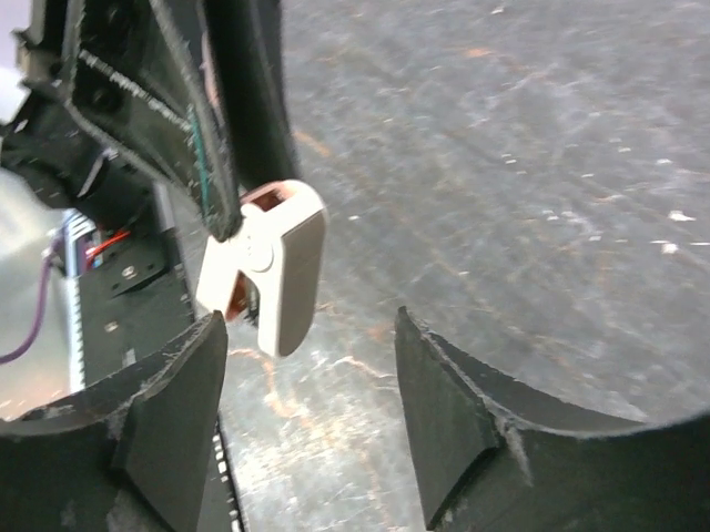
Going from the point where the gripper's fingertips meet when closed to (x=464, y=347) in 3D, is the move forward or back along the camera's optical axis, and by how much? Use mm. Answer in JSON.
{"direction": "forward", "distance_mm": 182}

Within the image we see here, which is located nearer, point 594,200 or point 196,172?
point 196,172

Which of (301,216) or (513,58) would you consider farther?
(513,58)

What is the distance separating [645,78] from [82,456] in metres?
0.455

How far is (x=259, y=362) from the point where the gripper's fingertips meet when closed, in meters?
0.235

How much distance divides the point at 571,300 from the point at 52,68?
1.025 feet

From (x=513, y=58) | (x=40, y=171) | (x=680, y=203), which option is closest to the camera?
(x=680, y=203)

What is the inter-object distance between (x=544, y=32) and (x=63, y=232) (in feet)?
1.724

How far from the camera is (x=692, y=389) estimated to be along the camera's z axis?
28.5cm

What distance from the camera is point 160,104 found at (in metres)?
0.160

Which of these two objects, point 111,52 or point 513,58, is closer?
point 111,52

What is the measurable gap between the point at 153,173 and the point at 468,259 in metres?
0.250

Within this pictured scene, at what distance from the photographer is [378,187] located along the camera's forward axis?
0.414 metres

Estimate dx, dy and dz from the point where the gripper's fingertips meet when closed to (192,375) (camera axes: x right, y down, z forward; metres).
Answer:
(-0.021, 0.007, -0.047)

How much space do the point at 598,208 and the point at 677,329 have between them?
95 millimetres

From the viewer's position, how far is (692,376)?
28.8cm

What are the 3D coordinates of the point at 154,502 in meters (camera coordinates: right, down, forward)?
(-0.034, 0.041, 0.079)

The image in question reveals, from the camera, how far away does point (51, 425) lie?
0.193 feet

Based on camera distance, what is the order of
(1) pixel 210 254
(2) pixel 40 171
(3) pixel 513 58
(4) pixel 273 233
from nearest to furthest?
(4) pixel 273 233, (1) pixel 210 254, (2) pixel 40 171, (3) pixel 513 58

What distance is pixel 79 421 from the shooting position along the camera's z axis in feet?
0.204

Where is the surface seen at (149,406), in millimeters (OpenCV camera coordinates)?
(-34, 23, 77)

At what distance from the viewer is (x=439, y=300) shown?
0.351 meters

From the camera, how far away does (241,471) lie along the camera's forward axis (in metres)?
0.332

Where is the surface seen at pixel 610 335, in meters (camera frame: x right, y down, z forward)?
(0.157, 0.043, 0.310)

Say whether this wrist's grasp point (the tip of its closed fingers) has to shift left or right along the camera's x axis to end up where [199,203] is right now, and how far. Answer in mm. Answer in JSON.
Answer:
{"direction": "left", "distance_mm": 37}

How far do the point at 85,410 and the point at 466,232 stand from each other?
329 millimetres

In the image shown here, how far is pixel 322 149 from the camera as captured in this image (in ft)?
1.492
